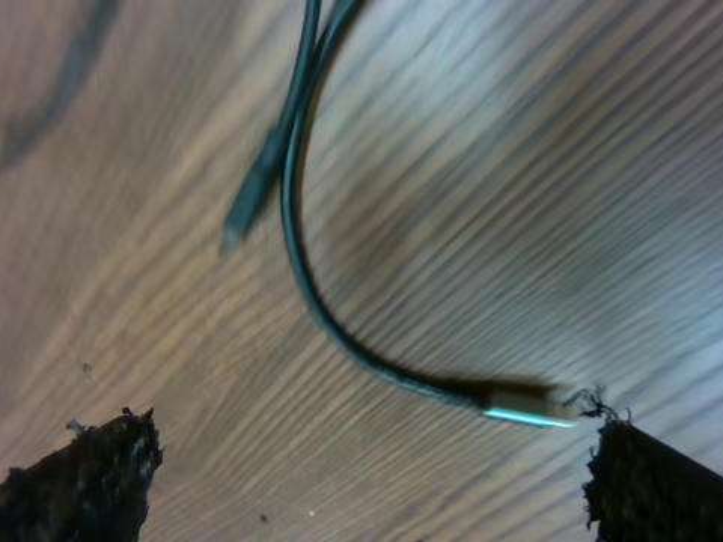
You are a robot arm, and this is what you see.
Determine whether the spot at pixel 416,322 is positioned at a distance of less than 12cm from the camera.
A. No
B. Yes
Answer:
A.
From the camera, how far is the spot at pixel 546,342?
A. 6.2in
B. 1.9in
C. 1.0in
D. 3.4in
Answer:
A.
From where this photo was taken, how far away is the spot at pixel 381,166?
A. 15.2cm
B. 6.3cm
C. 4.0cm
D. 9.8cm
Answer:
A.
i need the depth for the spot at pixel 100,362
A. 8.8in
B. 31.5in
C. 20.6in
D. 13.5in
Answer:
A.
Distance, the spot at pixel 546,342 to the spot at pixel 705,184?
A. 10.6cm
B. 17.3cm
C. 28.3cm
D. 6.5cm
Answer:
D.
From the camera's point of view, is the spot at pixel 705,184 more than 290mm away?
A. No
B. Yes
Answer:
A.
